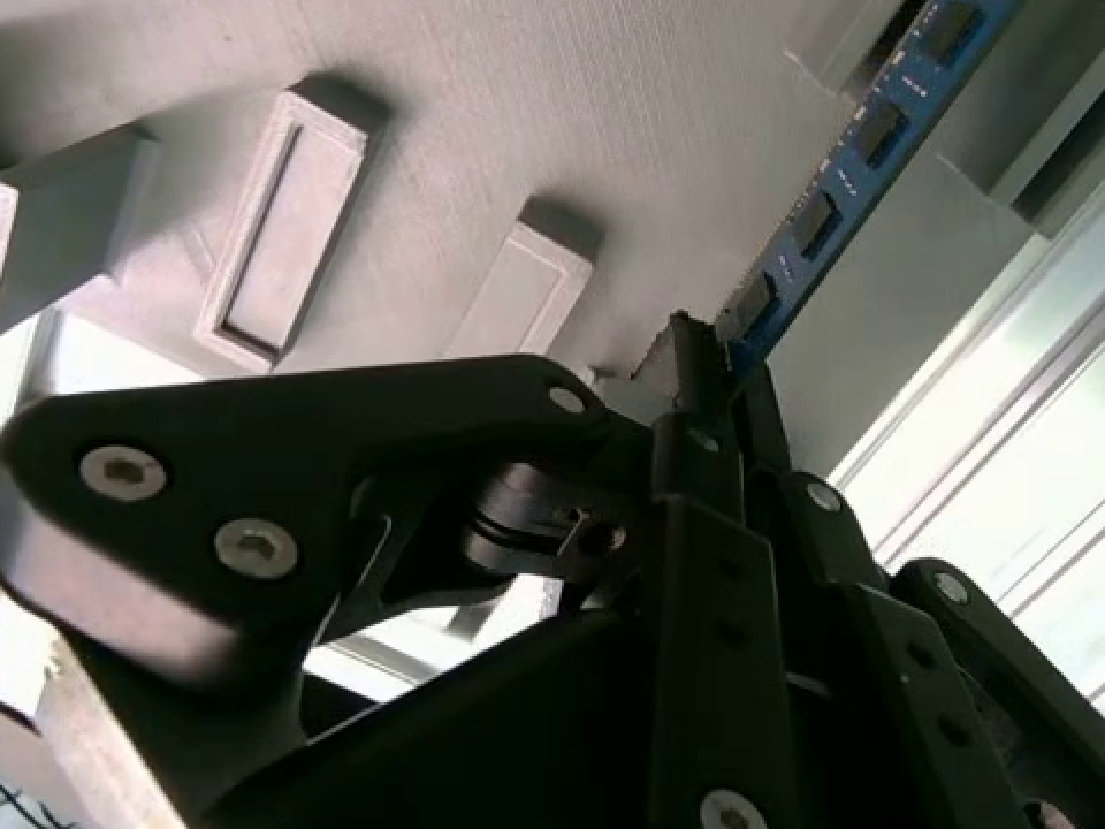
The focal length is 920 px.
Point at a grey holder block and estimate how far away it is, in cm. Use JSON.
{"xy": [323, 130], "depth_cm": 16.5}
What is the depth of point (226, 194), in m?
0.184
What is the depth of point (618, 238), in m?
0.185
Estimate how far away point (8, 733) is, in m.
0.080
